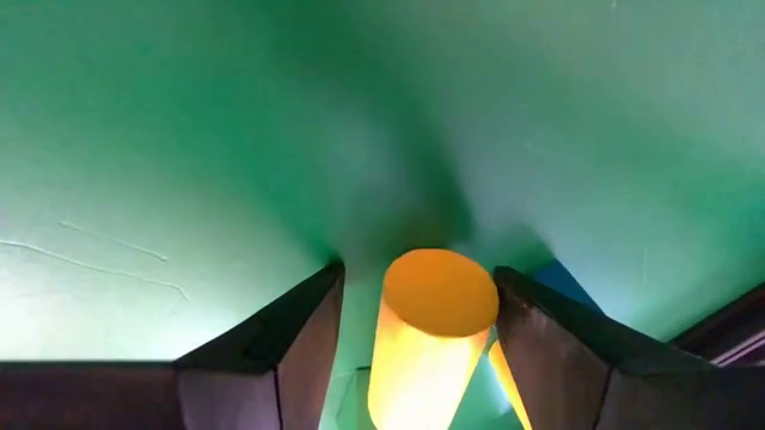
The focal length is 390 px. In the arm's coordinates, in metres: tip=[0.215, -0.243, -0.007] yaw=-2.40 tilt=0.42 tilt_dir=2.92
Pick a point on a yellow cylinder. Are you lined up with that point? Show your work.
Yellow cylinder: at (439, 302)
Spot straight below the gripper: (420, 285)
Gap right in the image ~ -0.002 m
Gap up in the image ~ 0.011 m (as if seen from straight overhead; perspective puts the point's pixel below the landing spot)
Image right, in the arm's axes = (cos(yaw), sin(yaw)) = (cos(-2.40), sin(-2.40)) = (-0.737, -0.675)
Image up, in the arm's axes = (-sin(yaw), cos(yaw)) = (0.675, -0.737)
Move = gap right * image right + gap up * image up = -0.002 * (-0.737, -0.675) + 0.011 * (0.675, -0.737) = (0.009, -0.007) m
Goal = tip + move = (0.215, -0.243) + (0.009, -0.007) = (0.224, -0.250) m
Length of the move = sqrt(0.009**2 + (-0.007)**2) = 0.011 m
Lined up (within 0.02 m)? 0.011 < 0.02, so yes
